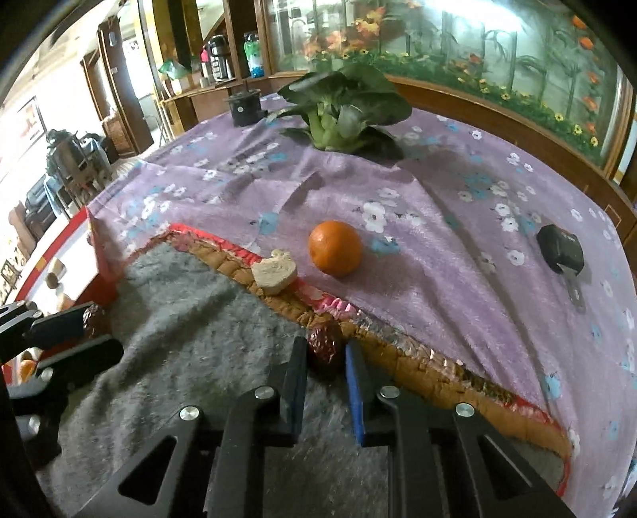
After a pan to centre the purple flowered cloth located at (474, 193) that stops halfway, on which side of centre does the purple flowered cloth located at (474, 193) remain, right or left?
right

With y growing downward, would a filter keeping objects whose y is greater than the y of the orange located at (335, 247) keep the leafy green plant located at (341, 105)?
no

